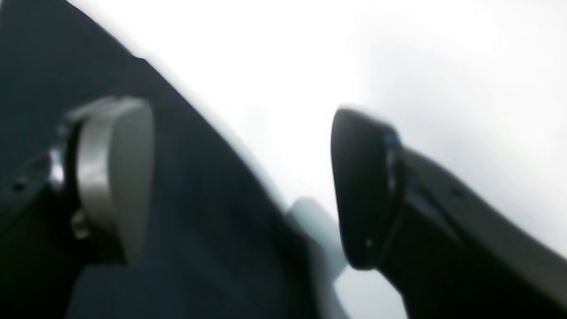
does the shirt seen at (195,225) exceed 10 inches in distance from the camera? No
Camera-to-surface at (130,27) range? 10.1 inches
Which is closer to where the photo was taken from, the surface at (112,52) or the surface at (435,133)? The surface at (435,133)
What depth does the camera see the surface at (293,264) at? 7.3 inches
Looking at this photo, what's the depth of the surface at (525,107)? 7.3 inches
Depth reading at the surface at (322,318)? 7.2 inches
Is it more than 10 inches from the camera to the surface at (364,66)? No
